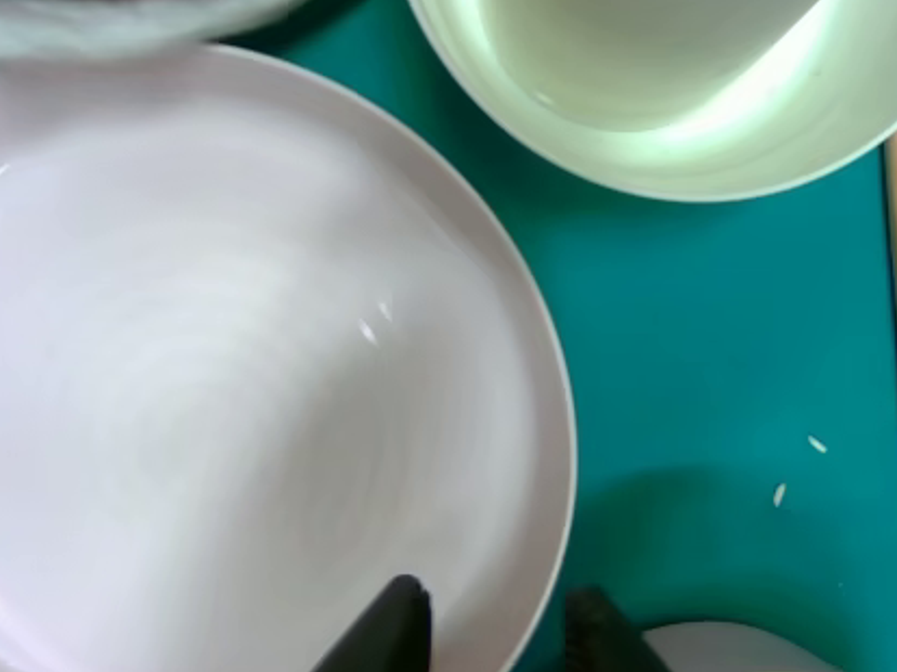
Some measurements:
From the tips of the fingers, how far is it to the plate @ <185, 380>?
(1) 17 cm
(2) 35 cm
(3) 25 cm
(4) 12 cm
4

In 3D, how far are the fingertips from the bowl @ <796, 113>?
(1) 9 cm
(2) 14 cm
2

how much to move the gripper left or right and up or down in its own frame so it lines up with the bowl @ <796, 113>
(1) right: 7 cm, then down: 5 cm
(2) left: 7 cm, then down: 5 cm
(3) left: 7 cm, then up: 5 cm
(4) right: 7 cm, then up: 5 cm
4

